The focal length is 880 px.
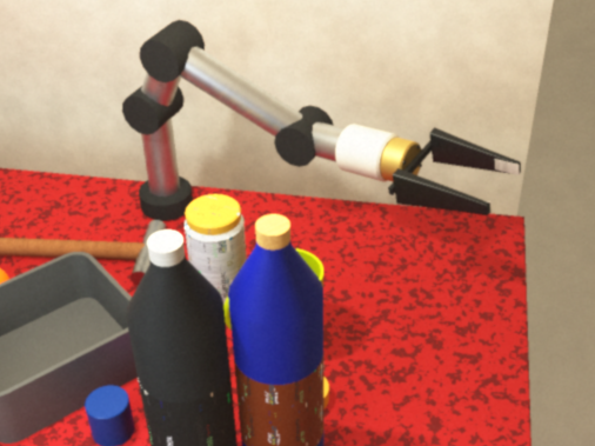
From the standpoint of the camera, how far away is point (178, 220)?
1284mm

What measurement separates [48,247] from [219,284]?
0.271 metres

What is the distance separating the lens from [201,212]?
106.2 cm

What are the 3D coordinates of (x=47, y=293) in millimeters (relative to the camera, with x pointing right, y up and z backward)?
(-315, -89, -1113)

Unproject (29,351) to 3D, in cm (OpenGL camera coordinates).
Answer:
(-32.6, -15.6, -107.8)

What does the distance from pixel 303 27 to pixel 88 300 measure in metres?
0.540

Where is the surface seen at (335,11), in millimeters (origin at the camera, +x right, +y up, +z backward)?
(58, 322, -1344)

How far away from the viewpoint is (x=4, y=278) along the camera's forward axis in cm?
112.1

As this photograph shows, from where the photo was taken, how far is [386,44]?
1.362m

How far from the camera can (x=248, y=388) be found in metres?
0.845

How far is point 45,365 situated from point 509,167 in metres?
0.603

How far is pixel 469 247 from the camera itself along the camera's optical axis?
1.222 metres

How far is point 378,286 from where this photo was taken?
116.3 centimetres

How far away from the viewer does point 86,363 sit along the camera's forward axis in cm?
98.0

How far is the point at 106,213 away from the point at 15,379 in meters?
0.330

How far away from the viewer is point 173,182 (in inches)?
49.83

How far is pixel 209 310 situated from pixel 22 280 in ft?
1.300
